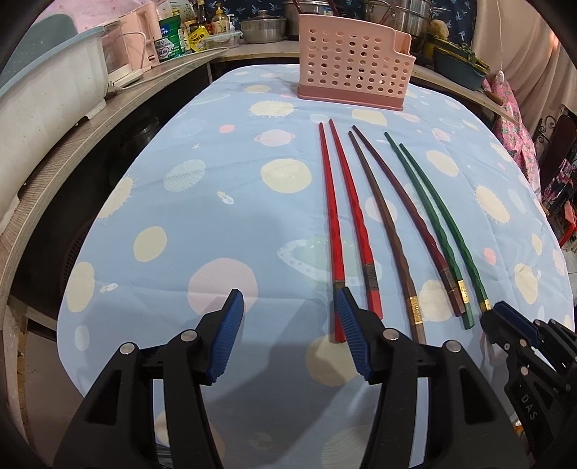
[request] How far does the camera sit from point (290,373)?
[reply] 0.111 m
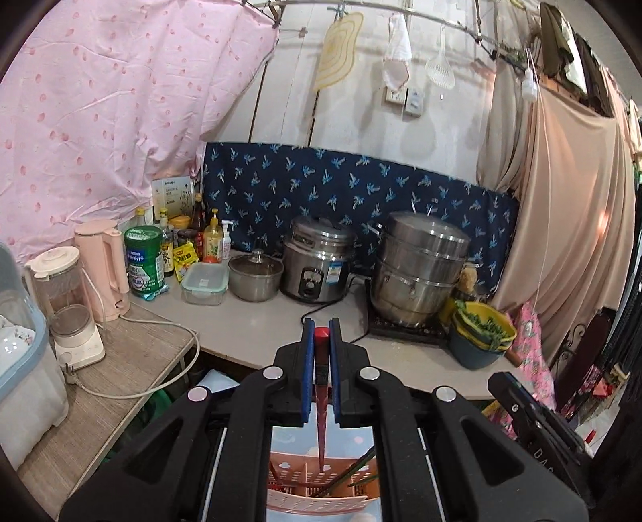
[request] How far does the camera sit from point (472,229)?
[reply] 0.925 m
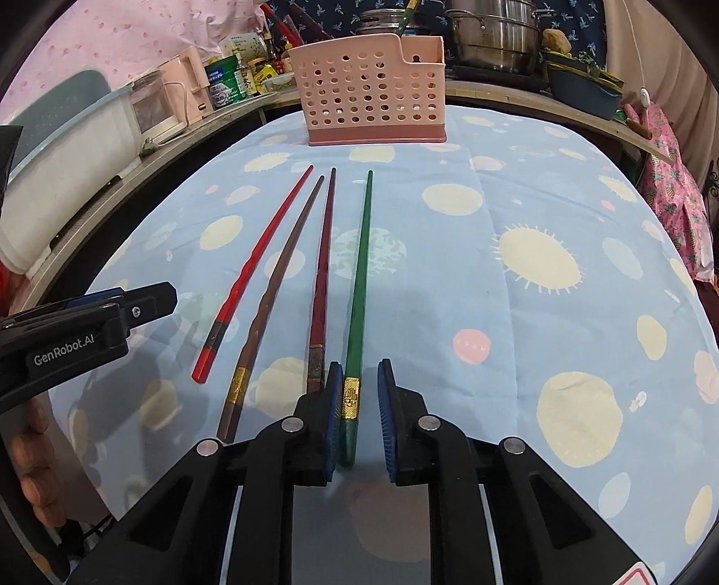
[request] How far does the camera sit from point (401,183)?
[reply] 0.230 m
